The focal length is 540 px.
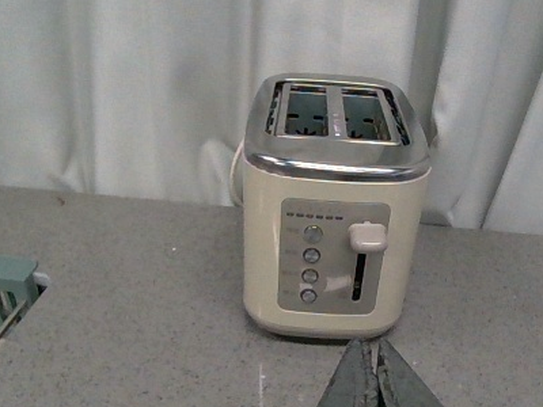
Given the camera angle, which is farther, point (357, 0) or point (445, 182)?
point (445, 182)

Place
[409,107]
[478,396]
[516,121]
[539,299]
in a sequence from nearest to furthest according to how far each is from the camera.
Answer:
[478,396], [409,107], [539,299], [516,121]

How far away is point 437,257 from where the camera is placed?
62.8cm

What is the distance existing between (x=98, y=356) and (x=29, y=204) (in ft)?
1.07

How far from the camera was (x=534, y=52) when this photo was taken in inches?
23.27

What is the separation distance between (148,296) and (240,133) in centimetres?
25.6

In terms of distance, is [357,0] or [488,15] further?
[357,0]

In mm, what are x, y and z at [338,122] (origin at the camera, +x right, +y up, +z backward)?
(59, 69, -479)

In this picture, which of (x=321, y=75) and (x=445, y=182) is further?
(x=445, y=182)

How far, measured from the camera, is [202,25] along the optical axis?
634mm

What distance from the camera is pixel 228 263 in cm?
60.6

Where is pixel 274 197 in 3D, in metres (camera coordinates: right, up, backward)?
(0.003, 0.004, -0.417)

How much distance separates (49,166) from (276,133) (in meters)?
0.41

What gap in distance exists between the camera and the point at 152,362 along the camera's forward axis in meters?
0.47

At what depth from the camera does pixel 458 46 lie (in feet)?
1.86

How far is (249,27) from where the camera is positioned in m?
0.65

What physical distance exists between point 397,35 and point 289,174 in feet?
0.91

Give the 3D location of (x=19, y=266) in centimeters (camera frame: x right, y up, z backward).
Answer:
(-26.8, -6.8, -59.2)

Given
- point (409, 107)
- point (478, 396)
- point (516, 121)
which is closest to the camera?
point (478, 396)

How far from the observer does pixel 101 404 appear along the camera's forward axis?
1.397 ft

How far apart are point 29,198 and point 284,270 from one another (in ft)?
1.46

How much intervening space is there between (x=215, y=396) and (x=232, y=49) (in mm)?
406

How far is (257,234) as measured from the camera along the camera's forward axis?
1.452 ft
